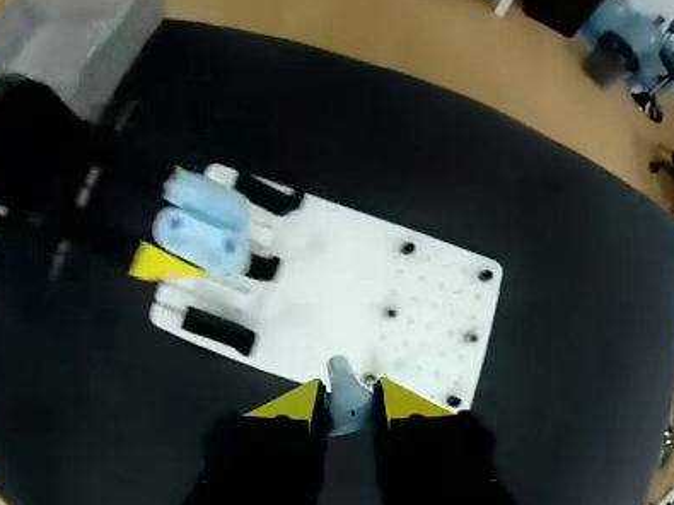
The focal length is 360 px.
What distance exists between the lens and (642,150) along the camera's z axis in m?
1.315

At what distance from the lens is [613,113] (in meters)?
1.347

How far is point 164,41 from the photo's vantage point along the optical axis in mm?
361

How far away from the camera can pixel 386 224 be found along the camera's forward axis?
1.076 feet

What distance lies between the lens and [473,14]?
1.398 meters

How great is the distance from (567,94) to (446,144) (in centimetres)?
150.5

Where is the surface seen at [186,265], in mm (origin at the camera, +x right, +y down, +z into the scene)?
(-81, 7, 183)

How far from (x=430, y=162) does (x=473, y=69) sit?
1.259m

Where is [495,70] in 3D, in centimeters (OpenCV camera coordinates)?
(67.2, -79.3, 131.3)

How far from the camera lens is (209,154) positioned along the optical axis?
13.13 inches

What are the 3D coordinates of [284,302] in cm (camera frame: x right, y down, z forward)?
(-4.5, 4.3, 30.5)

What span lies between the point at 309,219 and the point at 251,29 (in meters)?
1.339

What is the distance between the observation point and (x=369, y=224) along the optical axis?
0.327m

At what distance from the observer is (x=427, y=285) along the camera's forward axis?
0.319m

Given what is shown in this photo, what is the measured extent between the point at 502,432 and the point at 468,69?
143.0 centimetres

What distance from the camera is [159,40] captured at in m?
0.361

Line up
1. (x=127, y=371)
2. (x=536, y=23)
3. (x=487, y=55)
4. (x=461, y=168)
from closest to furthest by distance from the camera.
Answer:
(x=127, y=371)
(x=461, y=168)
(x=487, y=55)
(x=536, y=23)

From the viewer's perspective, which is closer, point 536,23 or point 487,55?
point 487,55

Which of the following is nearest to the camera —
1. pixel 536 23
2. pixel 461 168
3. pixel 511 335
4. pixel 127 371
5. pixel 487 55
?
pixel 127 371

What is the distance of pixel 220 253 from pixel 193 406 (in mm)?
183

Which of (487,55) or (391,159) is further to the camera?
(487,55)

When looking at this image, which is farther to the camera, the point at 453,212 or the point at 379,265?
the point at 453,212

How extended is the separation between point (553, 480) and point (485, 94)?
1.379m
